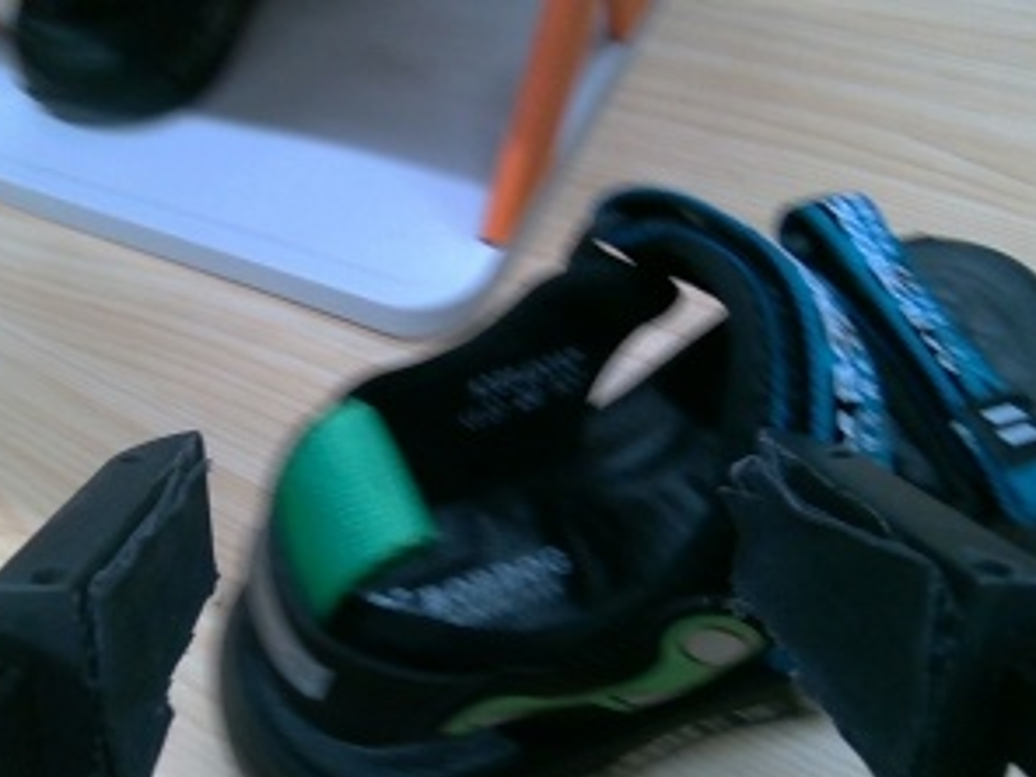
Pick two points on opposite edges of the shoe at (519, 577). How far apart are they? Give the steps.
Physical size ≈ 18.3 cm
Edge pixels: (242, 762), (1000, 257)
Apparent size = √((1000 - 242)² + (762 - 257)²) = 911 px
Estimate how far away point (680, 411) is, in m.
0.152
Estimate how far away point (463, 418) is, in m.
0.135
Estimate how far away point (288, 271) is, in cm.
21.7
